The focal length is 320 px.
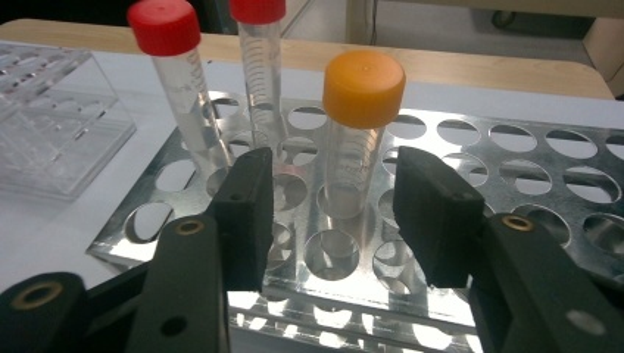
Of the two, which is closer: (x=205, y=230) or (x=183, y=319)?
(x=183, y=319)

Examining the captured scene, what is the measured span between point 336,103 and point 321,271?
0.180 feet

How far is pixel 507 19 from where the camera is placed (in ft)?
6.141

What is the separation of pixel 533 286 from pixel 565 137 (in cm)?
12.9

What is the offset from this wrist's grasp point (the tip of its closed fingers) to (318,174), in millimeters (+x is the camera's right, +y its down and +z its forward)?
(-6, -7, 19)

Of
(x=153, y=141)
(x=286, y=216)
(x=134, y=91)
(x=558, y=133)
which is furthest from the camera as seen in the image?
(x=134, y=91)

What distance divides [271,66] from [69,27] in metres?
0.509

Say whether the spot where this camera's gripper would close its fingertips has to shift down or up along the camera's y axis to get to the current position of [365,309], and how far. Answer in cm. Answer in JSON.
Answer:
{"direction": "down", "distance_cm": 3.5}

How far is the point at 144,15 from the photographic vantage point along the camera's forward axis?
0.334 ft

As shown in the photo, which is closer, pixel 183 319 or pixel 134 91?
pixel 183 319

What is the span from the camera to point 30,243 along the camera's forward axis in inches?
8.03

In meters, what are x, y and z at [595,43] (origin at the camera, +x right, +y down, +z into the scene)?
(1.447, -0.679, 1.625)

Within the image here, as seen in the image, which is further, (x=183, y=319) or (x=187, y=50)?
(x=187, y=50)

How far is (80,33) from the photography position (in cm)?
45.7

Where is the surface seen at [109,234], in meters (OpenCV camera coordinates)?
(-0.076, 0.022, 0.119)

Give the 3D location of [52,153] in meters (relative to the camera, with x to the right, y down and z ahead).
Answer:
(-0.171, -0.015, 0.209)

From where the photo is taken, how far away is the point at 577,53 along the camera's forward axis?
1.666 metres

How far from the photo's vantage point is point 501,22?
1881 millimetres

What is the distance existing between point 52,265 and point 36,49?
6.10 inches

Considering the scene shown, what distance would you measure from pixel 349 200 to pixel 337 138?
2.9 cm

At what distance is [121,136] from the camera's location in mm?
260

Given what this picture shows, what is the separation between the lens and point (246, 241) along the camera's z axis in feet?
0.253

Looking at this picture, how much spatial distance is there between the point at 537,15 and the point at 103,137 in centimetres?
247.1

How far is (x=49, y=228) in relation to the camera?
0.211 metres

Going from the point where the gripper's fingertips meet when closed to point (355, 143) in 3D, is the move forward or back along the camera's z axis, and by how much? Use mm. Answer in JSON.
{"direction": "back", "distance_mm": 22}

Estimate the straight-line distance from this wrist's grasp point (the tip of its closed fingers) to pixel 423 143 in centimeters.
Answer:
5.1

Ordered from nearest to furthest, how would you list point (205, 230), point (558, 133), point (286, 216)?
1. point (205, 230)
2. point (286, 216)
3. point (558, 133)
